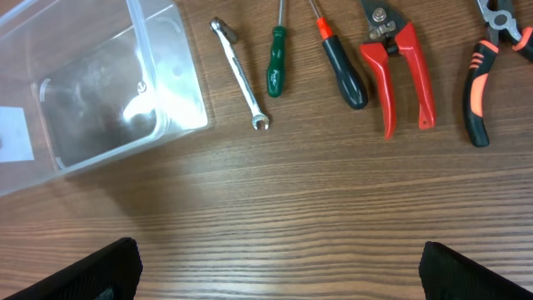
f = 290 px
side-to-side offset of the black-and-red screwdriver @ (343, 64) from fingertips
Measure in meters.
Estimate: 0.061m to the right.
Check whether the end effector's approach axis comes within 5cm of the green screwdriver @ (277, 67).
yes
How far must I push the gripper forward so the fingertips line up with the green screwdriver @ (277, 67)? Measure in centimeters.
Around 23.8cm to go.
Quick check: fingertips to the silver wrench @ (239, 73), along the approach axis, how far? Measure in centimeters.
25.4cm more.
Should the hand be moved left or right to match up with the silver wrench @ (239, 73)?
The answer is left.
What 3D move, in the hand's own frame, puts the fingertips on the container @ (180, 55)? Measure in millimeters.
Move 118mm to the left, 29mm up and 281mm forward.
